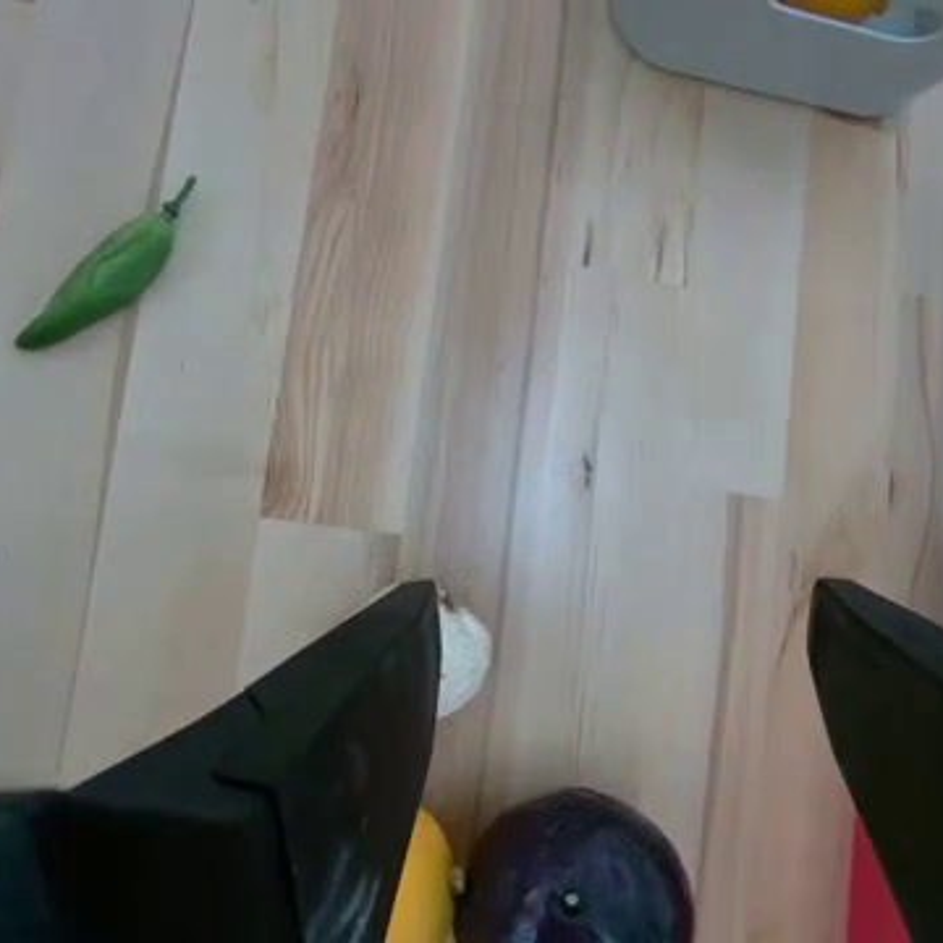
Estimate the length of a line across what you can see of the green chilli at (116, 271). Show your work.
Actual size ≈ 5.8 cm
Edge pixels: (42, 346), (183, 205)
Size in the image = sqrt((183 - 42)^2 + (346 - 205)^2) = 199 px
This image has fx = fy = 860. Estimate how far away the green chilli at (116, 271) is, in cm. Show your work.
Distance = focal length * actual size / size in the image = 860 * 5.8 / 199 = 25.1 cm
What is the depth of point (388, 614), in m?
0.09
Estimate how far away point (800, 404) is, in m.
0.31
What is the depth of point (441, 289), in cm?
28.0
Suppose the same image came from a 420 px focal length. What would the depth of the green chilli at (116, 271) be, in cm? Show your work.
Distance = focal length * actual size / size in the image = 420 * 5.8 / 199 = 12.2 cm
